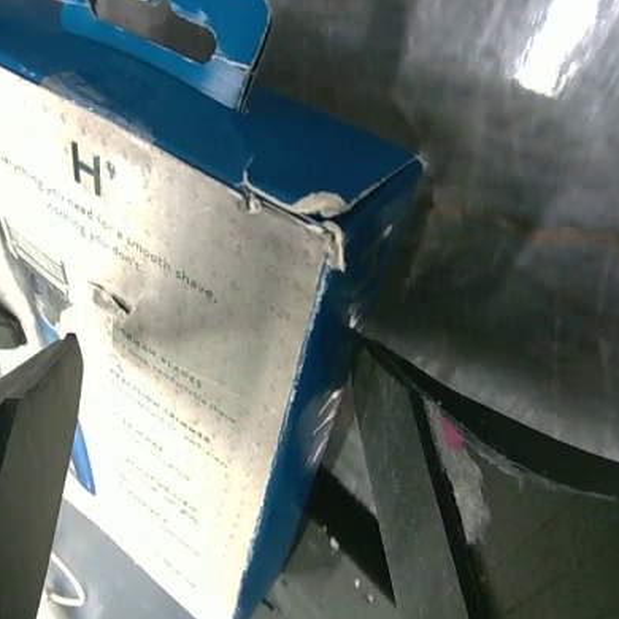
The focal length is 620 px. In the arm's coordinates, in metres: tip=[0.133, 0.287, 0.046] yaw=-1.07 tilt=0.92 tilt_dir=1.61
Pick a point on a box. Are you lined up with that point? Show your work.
Box: at (172, 213)
Where the gripper would land if it went straight down: (216, 352)
Error right in the image ≈ 0.003 m
Error up in the image ≈ 0.041 m
Image right, in the arm's axes = (cos(yaw), sin(yaw)) = (cos(-1.07), sin(-1.07)) = (0.480, -0.877)
Image up, in the arm's axes = (-sin(yaw), cos(yaw)) = (0.877, 0.480)
Move = error right × image right + error up × image up = 0.003 × (0.480, -0.877) + 0.041 × (0.877, 0.480) = (0.037, 0.017) m
Goal = tip + move = (0.133, 0.287) + (0.037, 0.017) = (0.170, 0.304) m
Length of the move = √(0.037² + 0.017²) = 0.041 m
Lined up (within 0.02 m)? 0.041 ≥ 0.02, so no
